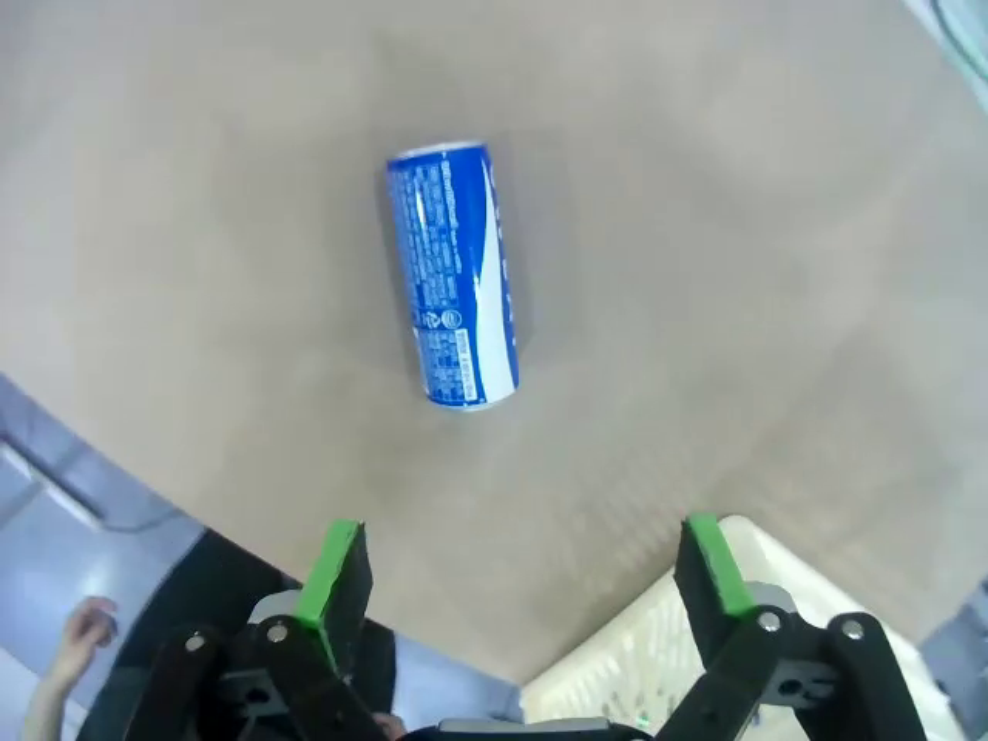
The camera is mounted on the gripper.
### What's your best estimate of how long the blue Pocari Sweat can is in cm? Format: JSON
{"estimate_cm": 13.0}

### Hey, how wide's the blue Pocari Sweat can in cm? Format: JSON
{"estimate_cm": 4.9}

